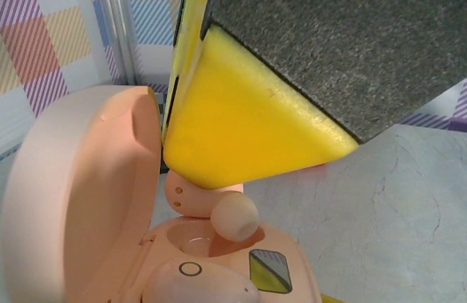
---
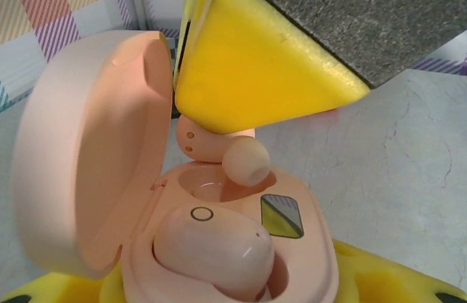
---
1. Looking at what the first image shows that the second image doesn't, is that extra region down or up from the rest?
up
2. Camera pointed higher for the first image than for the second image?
yes
